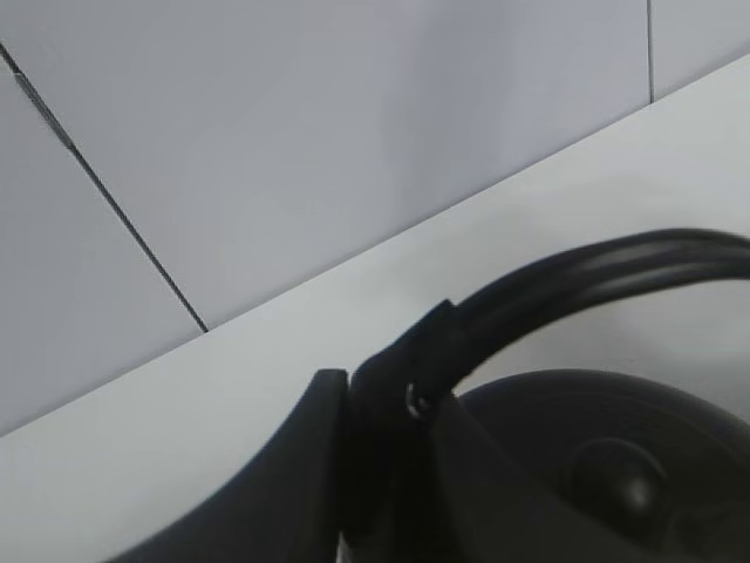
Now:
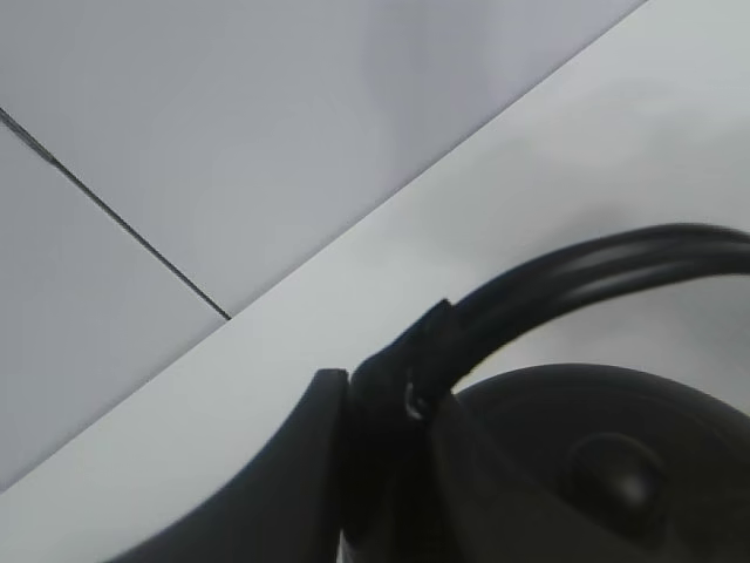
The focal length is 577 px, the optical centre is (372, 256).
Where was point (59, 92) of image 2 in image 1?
[94, 84]
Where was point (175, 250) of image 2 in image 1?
[169, 255]
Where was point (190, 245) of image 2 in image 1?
[185, 253]
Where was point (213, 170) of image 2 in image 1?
[224, 185]
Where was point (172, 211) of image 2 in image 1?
[176, 217]
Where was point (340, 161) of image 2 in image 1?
[345, 198]
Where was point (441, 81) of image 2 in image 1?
[452, 141]
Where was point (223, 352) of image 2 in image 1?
[196, 364]
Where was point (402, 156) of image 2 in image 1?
[404, 204]
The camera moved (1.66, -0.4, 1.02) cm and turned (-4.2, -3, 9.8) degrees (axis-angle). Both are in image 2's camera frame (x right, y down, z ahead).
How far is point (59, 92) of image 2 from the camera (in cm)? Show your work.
Same point in image 1: (94, 84)
Lens distortion: small
Corrected for the turn = (94, 84) rotated by (4.2, 3, -9.8) degrees = (96, 90)
Shift in x = 96 - 59 = 37 px
Pixels from centre = 96 - 372 = -276 px
Depth = (focal length · move right - pixels from centre · move ahead) / shift = (577 · 1.66 - (-276) · 1.02) / 37 = (957.82 - (-281.52)) / 37 = 1239.34 / 37 = 33.5 cm
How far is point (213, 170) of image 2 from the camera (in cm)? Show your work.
Same point in image 1: (224, 185)
Lens distortion: small
Corrected for the turn = (224, 185) rotated by (4.2, 3, -9.8) degrees = (241, 167)
Shift in x = 241 - 213 = 28 px
Pixels from centre = 241 - 372 = -131 px
Depth = (focal length · move right - pixels from centre · move ahead) / shift = (577 · 1.66 - (-131) · 1.02) / 28 = (957.82 - (-133.62)) / 28 = 1091.44 / 28 = 39.0 cm
